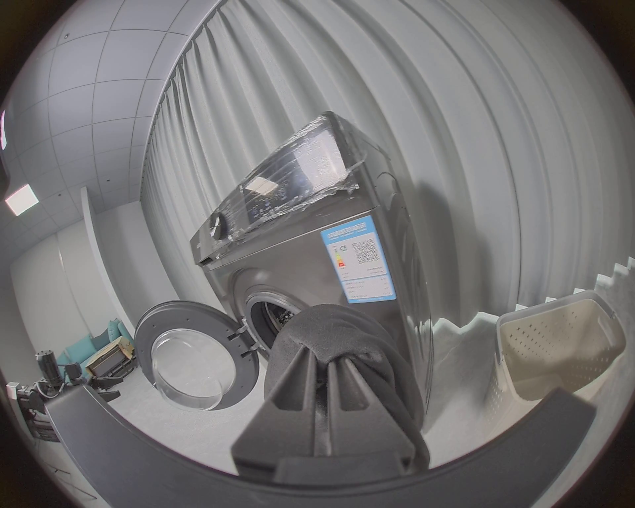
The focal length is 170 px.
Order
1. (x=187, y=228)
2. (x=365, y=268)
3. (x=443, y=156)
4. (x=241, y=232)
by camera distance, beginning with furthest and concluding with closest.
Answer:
(x=187, y=228)
(x=443, y=156)
(x=241, y=232)
(x=365, y=268)

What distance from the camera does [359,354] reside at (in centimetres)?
7.6

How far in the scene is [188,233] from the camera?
1590 millimetres

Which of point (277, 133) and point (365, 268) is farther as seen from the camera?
point (277, 133)

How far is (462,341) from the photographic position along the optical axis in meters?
0.592

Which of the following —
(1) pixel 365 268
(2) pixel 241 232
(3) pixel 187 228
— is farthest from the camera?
(3) pixel 187 228

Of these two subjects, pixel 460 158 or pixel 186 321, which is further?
pixel 460 158

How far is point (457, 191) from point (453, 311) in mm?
541

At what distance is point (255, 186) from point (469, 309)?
0.955 meters

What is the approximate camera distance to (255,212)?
25.6 cm

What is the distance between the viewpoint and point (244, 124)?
0.813 m

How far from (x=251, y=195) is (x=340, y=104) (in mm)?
639

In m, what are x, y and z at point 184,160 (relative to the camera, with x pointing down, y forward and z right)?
(-0.848, 1.192, -1.224)

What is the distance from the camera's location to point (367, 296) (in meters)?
0.221

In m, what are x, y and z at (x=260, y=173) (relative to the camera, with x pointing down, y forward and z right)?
(-0.120, 0.236, -0.088)

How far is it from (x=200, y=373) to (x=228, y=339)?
7.40 inches

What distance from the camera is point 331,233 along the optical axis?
21.1 centimetres

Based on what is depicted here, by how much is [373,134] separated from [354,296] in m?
0.632

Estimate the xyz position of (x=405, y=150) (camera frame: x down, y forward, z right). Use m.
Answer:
(-0.411, 0.579, 0.351)

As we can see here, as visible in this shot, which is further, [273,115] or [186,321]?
[273,115]

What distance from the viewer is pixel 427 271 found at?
683mm

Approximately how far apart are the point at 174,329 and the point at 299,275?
0.492 metres

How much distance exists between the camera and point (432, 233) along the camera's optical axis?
0.639m
